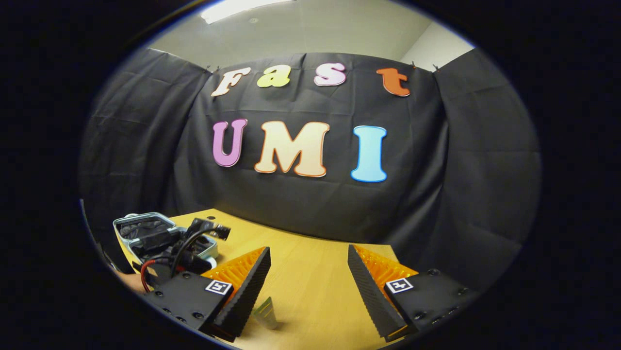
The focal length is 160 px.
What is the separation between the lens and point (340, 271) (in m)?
0.466

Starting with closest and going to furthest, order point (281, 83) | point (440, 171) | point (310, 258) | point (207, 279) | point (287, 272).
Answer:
point (207, 279)
point (287, 272)
point (310, 258)
point (440, 171)
point (281, 83)

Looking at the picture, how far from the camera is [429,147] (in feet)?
2.152

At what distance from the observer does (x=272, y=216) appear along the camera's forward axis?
791mm

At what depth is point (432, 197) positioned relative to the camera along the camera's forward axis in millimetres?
673

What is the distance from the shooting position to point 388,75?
68.0cm

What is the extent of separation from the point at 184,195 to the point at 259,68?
119.8cm

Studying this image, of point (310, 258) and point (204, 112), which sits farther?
point (204, 112)

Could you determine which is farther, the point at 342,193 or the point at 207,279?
the point at 342,193

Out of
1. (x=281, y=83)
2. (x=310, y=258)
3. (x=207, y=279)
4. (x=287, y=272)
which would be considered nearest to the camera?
(x=207, y=279)

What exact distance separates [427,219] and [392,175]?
1.246 ft

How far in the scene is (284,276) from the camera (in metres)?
0.415

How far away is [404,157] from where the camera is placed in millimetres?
681

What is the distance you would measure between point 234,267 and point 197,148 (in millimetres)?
1079

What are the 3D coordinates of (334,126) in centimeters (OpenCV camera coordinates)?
(11.9, -30.1, 74.0)

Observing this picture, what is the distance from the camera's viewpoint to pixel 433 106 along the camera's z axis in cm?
63.2

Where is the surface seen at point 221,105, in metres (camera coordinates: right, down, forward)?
(-0.605, -0.569, 0.827)

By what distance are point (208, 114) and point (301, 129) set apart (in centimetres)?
71.1

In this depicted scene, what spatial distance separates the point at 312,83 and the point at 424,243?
50.27 inches

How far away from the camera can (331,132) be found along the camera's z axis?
0.742m

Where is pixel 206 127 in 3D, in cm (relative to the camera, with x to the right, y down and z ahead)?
(-71.1, -39.6, 83.8)

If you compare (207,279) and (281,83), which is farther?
(281,83)

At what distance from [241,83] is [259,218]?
1028 mm
